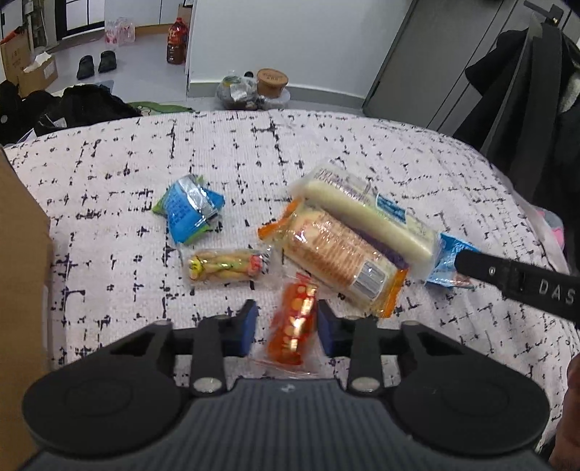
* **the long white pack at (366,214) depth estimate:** 19.3 cm
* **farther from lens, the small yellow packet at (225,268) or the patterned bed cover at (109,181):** The patterned bed cover
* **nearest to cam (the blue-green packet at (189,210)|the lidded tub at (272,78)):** The blue-green packet
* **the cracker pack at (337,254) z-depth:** 17.6 cm
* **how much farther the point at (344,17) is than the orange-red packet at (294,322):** 72.7 cm
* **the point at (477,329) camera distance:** 19.1 cm
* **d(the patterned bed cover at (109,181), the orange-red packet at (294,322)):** 19.2 cm
